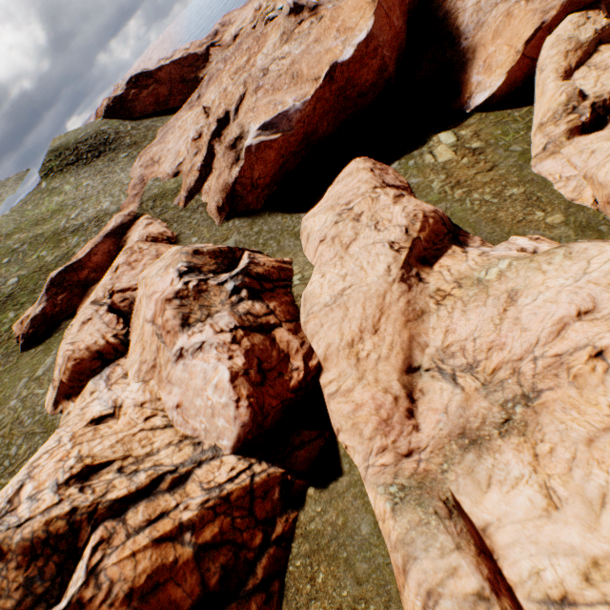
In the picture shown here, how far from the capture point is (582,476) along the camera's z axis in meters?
10.5

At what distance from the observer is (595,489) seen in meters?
10.2

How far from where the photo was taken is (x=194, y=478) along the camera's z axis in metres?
14.4

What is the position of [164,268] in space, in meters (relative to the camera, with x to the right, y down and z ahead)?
(-9.82, -2.56, 21.30)

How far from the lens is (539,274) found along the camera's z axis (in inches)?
525

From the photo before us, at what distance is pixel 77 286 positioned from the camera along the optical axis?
31000 mm

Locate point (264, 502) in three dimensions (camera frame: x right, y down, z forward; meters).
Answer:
(-1.87, 9.11, 14.05)

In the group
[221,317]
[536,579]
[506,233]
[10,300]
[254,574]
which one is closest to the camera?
[536,579]

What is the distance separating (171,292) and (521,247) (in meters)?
21.2

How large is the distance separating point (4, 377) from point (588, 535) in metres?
39.3

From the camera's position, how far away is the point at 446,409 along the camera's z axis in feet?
46.5

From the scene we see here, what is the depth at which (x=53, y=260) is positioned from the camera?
3591 cm

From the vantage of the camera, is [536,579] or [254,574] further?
[254,574]

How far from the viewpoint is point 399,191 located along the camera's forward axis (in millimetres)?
22656

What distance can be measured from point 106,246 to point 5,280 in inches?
588

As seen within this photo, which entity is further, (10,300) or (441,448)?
(10,300)

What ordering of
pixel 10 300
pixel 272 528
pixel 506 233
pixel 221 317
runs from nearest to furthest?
pixel 272 528, pixel 221 317, pixel 506 233, pixel 10 300

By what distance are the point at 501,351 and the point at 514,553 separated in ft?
24.0

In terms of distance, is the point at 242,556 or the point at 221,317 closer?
the point at 242,556

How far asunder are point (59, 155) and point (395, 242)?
208 ft

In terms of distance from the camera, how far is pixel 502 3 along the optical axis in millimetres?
29609

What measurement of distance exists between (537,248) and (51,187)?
6651 centimetres

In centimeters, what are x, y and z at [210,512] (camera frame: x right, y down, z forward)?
(-409, 894, 1316)
